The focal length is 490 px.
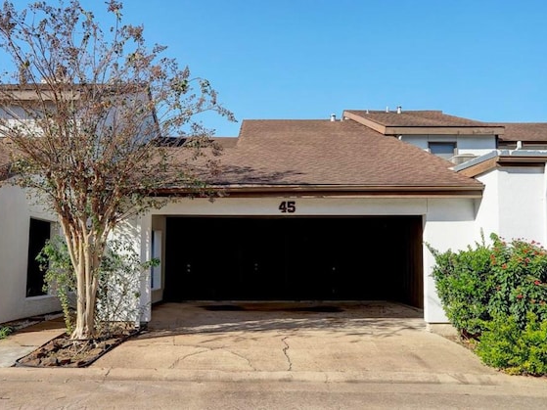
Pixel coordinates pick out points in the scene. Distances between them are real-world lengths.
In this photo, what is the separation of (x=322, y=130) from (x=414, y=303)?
21.0ft

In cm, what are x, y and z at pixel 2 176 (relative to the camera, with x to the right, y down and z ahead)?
(-509, -53, 924)

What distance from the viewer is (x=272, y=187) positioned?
10055 millimetres

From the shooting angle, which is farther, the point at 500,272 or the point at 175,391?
the point at 500,272

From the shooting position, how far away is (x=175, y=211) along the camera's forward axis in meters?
10.4

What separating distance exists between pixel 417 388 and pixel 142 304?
18.9 ft

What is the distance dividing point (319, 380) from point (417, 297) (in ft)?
22.4

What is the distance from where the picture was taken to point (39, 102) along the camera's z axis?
8340 mm

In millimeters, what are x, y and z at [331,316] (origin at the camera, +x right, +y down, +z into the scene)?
(1425, 2756, 12224)

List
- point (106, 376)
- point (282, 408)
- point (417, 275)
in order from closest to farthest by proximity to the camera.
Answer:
point (282, 408) < point (106, 376) < point (417, 275)

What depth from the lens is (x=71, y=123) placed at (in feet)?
26.7

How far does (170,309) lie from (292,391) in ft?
23.9

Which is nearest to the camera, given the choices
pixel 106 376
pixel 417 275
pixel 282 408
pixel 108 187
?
pixel 282 408

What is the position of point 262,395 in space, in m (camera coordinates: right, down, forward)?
(-0.14, 2.46, 6.38)

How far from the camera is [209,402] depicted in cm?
610

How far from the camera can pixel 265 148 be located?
13889 millimetres

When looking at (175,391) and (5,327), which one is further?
(5,327)

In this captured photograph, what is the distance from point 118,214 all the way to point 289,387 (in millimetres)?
4427

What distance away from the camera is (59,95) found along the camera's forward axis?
8.30m

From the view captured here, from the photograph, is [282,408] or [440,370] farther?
[440,370]

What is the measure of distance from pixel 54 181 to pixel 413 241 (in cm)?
889

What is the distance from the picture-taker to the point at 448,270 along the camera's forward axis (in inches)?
374

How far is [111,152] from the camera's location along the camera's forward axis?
8093mm
